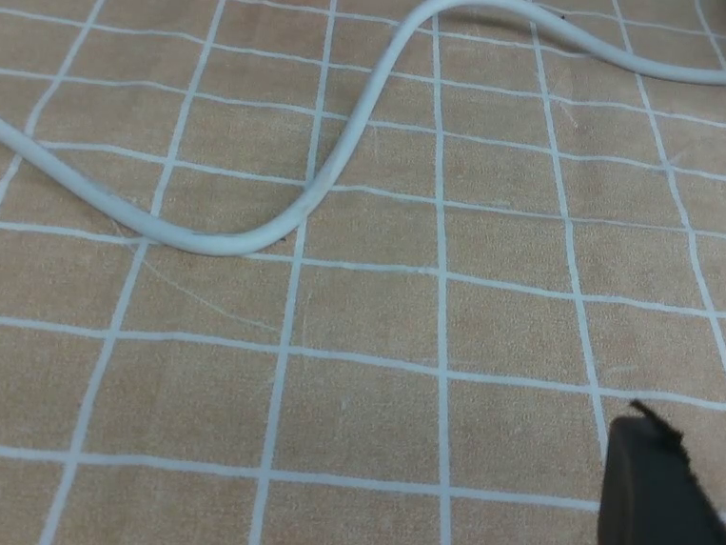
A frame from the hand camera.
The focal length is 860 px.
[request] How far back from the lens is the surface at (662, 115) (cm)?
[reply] 38.6 cm.
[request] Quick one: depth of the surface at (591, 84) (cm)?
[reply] 39.1 cm.
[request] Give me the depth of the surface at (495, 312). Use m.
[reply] 0.276 m.
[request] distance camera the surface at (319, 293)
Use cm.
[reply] 26.5 cm.
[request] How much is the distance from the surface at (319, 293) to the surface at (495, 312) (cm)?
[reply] 5.8 cm.
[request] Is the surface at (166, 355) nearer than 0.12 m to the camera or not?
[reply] No.
